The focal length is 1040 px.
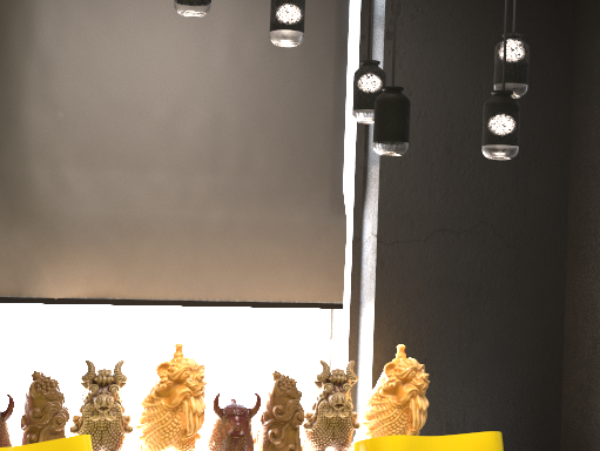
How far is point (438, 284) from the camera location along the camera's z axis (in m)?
5.41

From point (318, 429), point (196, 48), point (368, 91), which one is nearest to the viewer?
point (368, 91)

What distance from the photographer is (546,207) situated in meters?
5.61

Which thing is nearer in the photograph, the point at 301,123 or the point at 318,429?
the point at 318,429

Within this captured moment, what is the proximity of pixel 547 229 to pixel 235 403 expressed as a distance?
2043 millimetres

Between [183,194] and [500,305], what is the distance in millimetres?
1773

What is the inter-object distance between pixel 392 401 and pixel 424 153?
4.37 ft

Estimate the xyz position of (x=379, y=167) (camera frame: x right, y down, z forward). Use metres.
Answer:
(0.40, -0.30, 5.30)

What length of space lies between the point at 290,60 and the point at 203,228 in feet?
3.24

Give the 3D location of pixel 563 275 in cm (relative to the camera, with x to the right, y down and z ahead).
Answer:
(141, 27, 564)

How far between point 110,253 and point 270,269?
0.83 m

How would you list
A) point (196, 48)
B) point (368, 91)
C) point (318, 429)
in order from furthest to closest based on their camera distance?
point (196, 48) > point (318, 429) > point (368, 91)

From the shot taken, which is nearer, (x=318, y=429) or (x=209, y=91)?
(x=318, y=429)

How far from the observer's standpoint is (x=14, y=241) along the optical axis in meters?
4.93

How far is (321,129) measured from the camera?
5.44 metres

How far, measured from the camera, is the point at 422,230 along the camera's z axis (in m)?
5.38

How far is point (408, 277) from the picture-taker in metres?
5.36

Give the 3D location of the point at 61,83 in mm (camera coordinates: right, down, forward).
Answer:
(-1155, -686, 4994)

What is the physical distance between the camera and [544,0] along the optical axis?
561 centimetres

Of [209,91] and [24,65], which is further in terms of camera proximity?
[209,91]

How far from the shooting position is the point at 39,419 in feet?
14.2

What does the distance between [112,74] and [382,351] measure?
6.37ft

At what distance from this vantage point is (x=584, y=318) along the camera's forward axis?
18.0 feet
